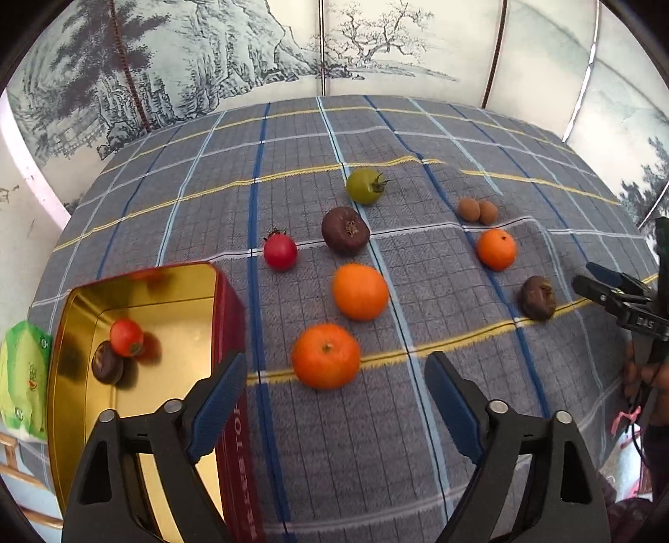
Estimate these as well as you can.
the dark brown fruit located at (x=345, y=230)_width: 4.0 centimetres
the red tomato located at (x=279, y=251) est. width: 2.7 centimetres
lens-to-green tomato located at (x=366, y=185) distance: 22.8 centimetres
